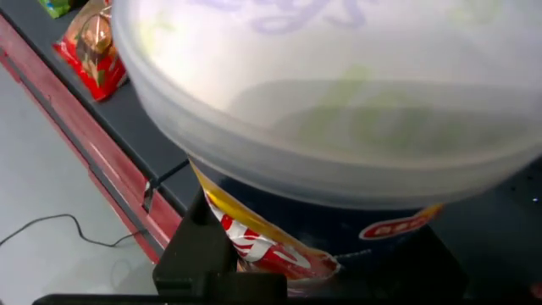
The range offset of the spot at (136, 244) beyond the spot at (504, 195) is 829 millimetres.
The picture puts the spot at (141, 191) at a depth of 318 millimetres.
From where the picture was taken, the spot at (154, 189) is about 309 millimetres away.
Checking the spot at (40, 30) against the spot at (81, 185), the farther from the camera turns out to be the spot at (81, 185).
